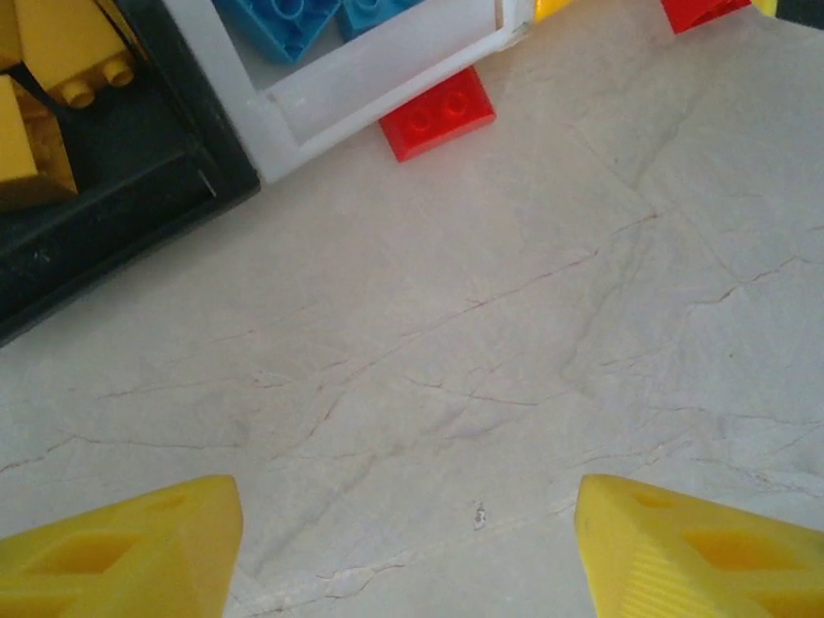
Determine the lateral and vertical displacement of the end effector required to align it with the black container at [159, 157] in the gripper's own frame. left by 7.4 centimeters, then up by 4.8 centimeters
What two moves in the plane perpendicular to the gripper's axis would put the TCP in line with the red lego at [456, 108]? right by 2.0 centimeters, then up by 5.7 centimeters
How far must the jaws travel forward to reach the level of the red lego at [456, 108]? 14.6 centimeters
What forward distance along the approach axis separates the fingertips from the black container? 8.7 centimeters
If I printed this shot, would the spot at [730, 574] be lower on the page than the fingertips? yes
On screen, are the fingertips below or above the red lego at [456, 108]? below
